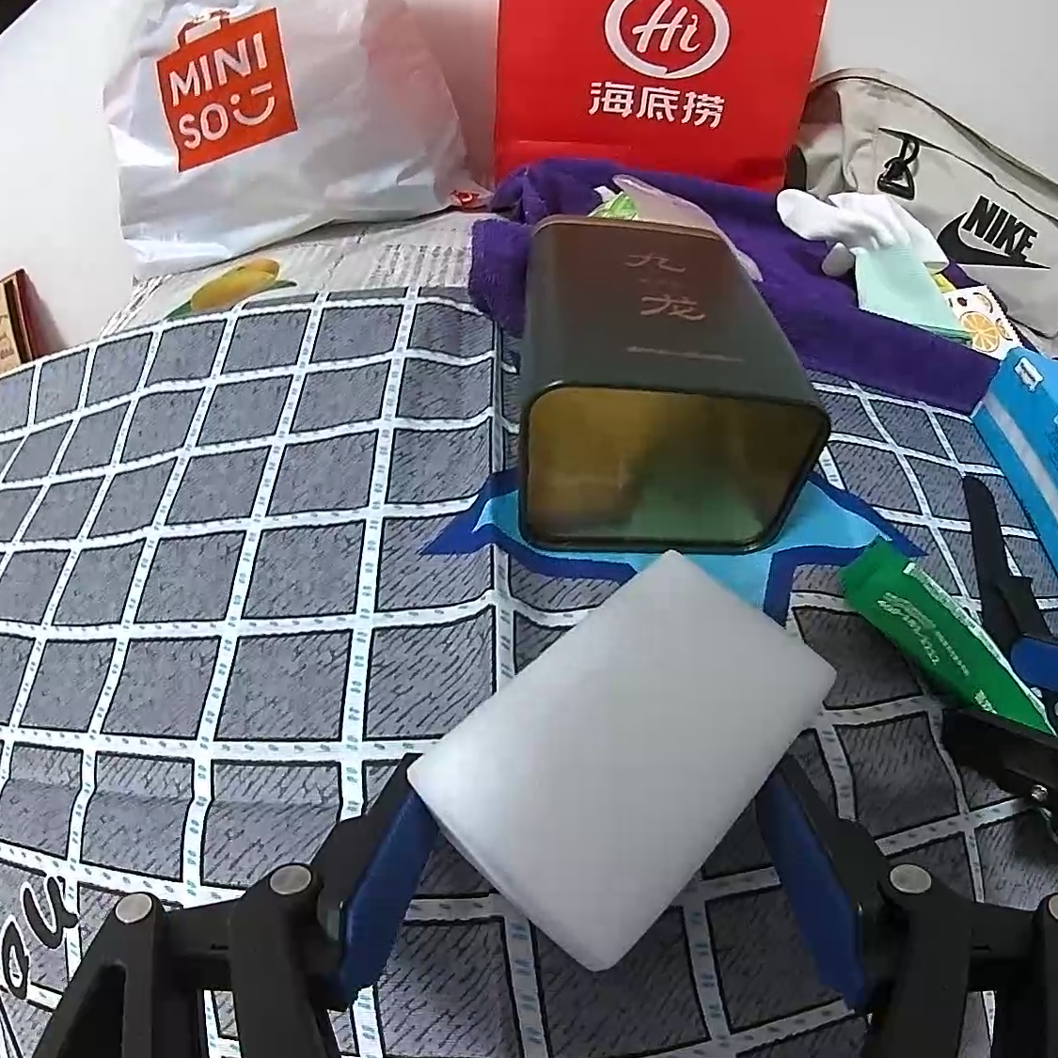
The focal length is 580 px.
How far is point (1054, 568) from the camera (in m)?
0.20
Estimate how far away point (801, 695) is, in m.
0.12
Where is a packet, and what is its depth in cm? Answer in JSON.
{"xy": [938, 630], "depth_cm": 15.0}
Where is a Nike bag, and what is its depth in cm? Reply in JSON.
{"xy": [967, 205], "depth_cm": 31.9}
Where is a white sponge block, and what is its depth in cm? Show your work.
Position in the image: (625, 742)
Opposite edges: (531, 662), (725, 834)
Apparent size = sqrt((725 - 531)**2 + (834 - 662)**2) = 259 px
Real size ~ 4.9 cm
Depth = focal length * real size / apparent size = 580 * 4.9 / 259 = 11.0 cm
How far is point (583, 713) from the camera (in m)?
0.11
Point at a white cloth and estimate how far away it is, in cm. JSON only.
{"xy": [855, 214], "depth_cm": 25.5}
